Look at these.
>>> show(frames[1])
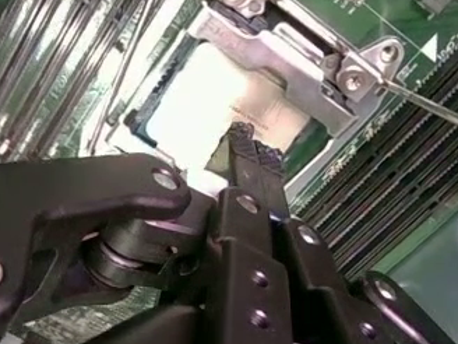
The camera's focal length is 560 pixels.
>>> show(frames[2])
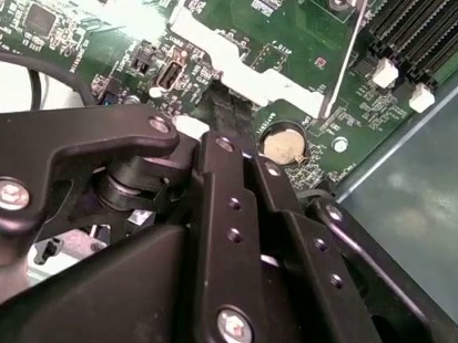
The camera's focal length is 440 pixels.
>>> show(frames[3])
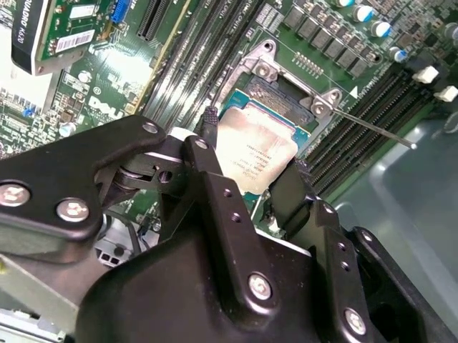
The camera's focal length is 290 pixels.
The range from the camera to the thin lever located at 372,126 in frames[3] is 196 mm.
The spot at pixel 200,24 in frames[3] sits 170 mm from the camera.
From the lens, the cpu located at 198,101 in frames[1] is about 178 mm away.
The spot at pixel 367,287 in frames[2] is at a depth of 109 mm.
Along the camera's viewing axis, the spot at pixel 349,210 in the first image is 205 mm out.
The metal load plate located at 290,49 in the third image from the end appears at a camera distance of 164 mm.
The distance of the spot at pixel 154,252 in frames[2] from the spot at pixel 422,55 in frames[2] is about 158 mm.
